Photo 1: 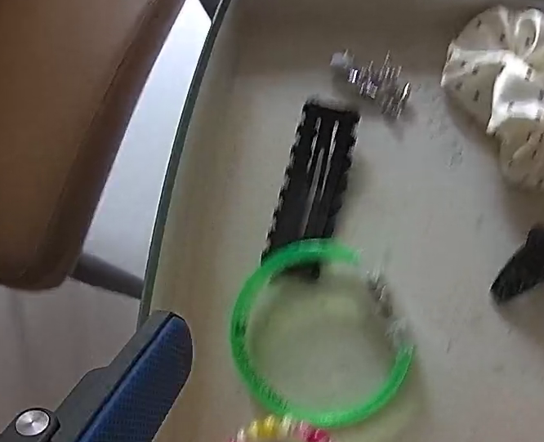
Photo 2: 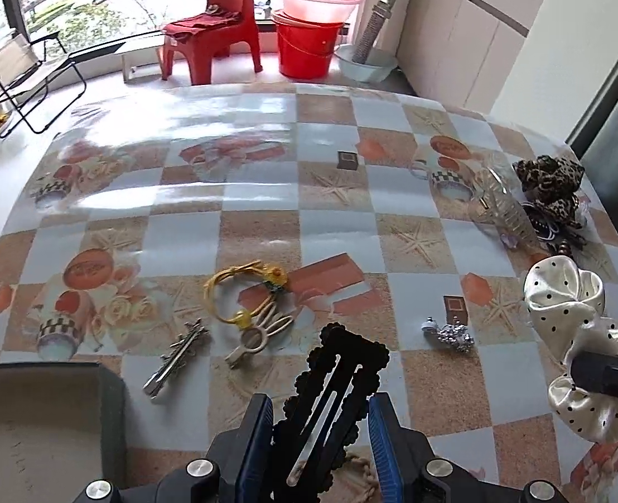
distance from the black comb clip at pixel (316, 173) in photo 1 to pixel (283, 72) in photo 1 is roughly 65 millimeters
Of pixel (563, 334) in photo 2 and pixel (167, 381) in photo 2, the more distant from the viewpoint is pixel (167, 381) in photo 2.
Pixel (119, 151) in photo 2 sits 332 millimeters from the camera.
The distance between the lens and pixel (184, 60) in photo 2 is 1684 millimeters.
